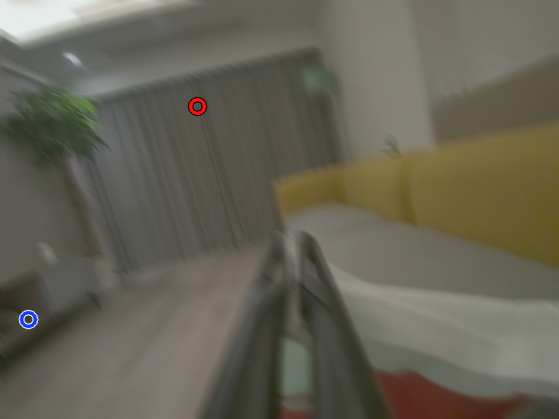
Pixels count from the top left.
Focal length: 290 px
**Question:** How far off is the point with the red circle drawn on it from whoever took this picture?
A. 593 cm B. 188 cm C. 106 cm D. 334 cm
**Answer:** D

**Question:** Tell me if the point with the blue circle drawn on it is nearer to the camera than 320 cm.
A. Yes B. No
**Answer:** A

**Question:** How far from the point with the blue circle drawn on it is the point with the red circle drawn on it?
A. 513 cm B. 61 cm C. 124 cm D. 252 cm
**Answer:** D

